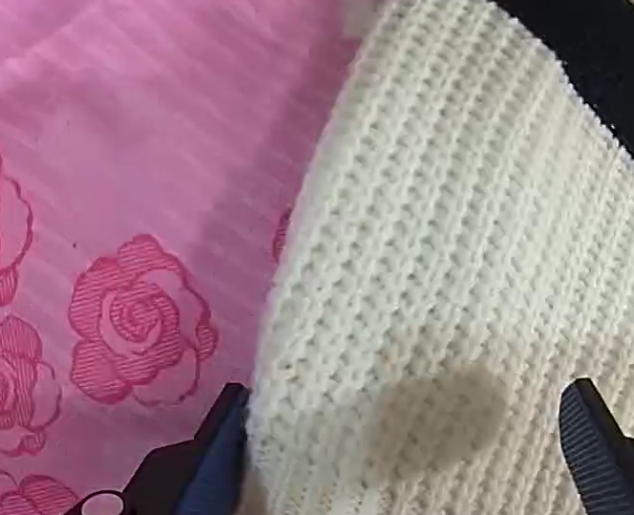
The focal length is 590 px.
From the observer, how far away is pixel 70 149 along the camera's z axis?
0.134 meters

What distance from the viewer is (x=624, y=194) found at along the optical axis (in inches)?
5.67

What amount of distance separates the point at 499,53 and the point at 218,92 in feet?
0.240

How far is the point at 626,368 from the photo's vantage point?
13.7 cm

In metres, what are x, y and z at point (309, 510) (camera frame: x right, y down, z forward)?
(-0.003, 0.055, 0.120)

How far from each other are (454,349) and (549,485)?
0.144ft

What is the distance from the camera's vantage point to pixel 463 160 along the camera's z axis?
5.25 inches

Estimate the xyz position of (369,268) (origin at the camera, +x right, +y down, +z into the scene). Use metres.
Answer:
(0.011, 0.002, 0.125)

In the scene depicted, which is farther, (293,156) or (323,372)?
(293,156)

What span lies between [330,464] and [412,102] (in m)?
0.084

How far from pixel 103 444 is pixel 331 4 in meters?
0.129

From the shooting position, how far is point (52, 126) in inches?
5.27

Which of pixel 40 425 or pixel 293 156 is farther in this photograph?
pixel 293 156

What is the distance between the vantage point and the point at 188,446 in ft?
0.318

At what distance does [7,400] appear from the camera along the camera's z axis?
4.76 inches

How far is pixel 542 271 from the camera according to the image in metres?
0.135

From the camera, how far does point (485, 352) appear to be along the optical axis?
5.11 inches

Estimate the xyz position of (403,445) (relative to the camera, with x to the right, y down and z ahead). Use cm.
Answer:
(1.8, 4.2, 12.4)

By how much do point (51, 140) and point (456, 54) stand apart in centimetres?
10.3
